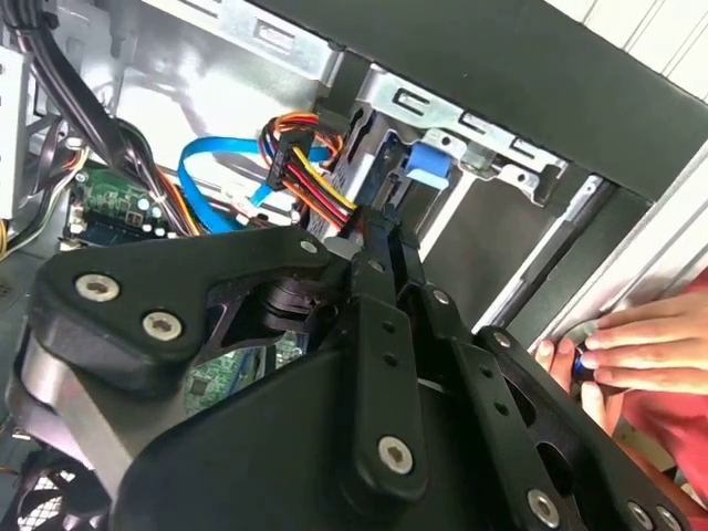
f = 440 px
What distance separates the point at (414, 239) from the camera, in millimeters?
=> 153mm.
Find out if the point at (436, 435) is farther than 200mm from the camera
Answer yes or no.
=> No.
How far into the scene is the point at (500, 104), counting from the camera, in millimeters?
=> 143mm.
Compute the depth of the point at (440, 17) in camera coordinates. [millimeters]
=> 128mm.
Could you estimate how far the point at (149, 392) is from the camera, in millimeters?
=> 67mm.
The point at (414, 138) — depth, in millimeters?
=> 163mm.
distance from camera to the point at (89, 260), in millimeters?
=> 72mm.
